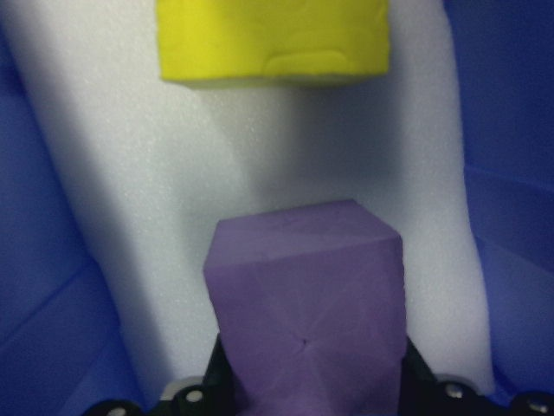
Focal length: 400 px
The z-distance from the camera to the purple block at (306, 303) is 12.3 centimetres.
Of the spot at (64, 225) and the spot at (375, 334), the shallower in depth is the spot at (375, 334).
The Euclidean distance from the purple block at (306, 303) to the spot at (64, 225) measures 11.4 centimetres.
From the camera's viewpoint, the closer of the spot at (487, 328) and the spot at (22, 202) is the spot at (22, 202).
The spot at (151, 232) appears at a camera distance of 18.7 centimetres.
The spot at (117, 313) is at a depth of 19.4 centimetres.
